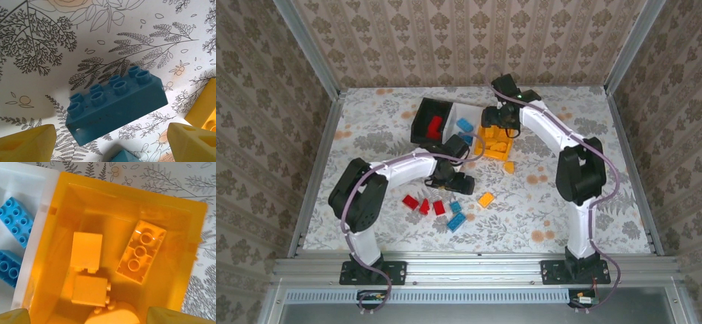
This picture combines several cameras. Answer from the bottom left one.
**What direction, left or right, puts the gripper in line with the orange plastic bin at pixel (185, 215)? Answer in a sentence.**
The orange plastic bin at pixel (185, 215) is positioned to the gripper's right.

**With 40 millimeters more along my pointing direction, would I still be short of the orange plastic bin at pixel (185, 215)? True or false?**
True

